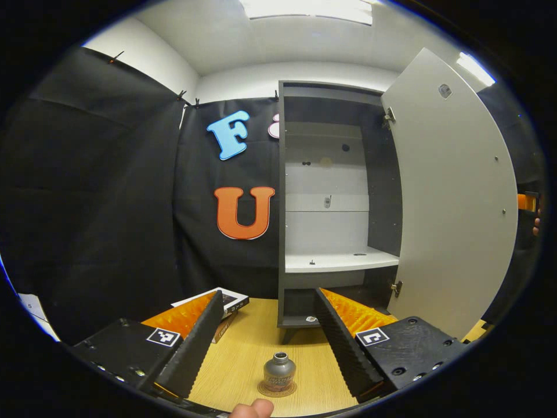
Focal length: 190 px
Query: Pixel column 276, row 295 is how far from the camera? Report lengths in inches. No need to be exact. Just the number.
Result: 32
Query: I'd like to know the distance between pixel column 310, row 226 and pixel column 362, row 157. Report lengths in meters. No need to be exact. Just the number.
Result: 0.39
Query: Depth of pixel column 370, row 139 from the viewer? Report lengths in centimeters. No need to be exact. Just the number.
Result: 61
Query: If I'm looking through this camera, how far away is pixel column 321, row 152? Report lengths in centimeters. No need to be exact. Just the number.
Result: 68
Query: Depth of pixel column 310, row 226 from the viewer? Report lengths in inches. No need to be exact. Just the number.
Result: 26
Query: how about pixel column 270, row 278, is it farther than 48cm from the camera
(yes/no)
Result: Yes
